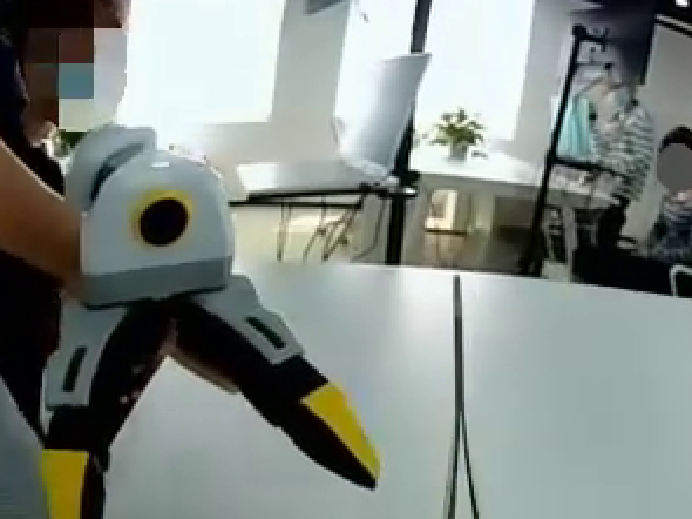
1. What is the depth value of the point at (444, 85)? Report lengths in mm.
about 4086 millimetres
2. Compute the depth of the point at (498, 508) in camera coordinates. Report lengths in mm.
about 297 millimetres
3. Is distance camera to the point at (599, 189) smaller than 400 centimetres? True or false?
true
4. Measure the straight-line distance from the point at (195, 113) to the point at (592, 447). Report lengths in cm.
about 469.4 centimetres
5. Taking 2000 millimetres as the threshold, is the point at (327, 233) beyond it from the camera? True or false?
true
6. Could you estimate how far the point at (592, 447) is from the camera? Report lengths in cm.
about 36.0 centimetres
